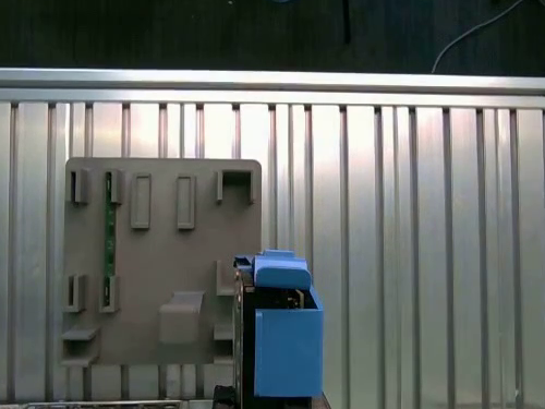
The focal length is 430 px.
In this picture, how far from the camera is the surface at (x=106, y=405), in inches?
16in.
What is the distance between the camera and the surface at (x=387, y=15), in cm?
139cm.
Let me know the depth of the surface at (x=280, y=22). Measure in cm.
134cm.
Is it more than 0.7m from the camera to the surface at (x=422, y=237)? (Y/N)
N.
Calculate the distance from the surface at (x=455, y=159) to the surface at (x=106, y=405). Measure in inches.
18in.
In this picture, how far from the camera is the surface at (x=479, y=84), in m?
0.51m.
